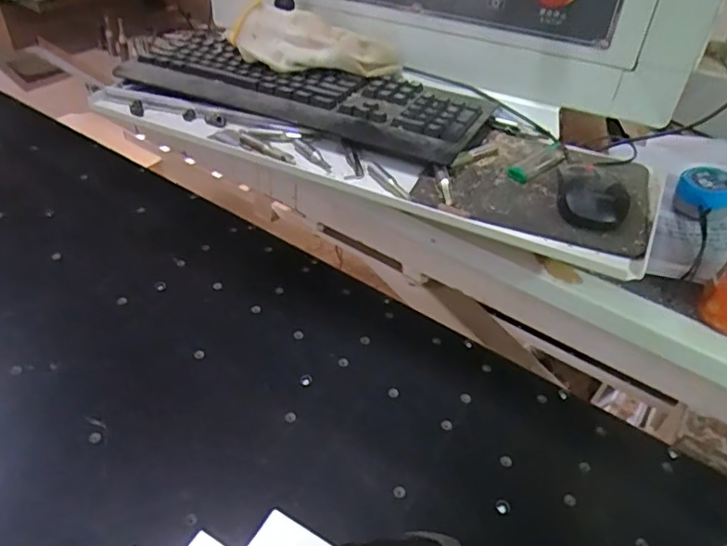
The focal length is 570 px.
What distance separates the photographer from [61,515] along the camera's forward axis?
53.1 centimetres

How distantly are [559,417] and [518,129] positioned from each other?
33.1 cm

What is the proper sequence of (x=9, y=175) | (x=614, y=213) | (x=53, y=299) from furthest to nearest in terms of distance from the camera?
(x=9, y=175) → (x=53, y=299) → (x=614, y=213)

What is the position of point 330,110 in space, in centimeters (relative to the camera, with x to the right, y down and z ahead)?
(-3.6, -18.0, 62.9)

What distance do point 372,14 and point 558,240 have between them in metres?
0.37

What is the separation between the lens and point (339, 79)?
679 mm

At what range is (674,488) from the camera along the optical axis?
0.59 m

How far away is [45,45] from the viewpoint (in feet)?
3.47

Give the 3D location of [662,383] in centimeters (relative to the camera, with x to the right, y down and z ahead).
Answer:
(49.2, 18.2, 93.9)

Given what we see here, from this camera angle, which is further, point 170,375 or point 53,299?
point 53,299

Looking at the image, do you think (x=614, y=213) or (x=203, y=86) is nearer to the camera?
(x=614, y=213)

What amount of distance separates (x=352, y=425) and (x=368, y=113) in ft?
1.12

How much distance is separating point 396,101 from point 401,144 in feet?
0.26

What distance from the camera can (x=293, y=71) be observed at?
0.69 meters

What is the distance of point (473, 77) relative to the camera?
0.75 metres

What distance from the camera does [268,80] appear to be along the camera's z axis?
681 mm

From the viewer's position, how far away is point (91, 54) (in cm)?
95.5

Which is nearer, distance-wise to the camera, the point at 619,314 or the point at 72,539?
the point at 72,539

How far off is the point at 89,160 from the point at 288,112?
0.62 metres

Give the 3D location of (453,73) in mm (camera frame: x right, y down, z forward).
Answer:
(117, -258, 741)

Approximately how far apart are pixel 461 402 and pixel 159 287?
1.418 feet

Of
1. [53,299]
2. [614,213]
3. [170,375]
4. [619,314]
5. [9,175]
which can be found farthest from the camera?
[9,175]

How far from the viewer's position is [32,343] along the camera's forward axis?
69.2 cm
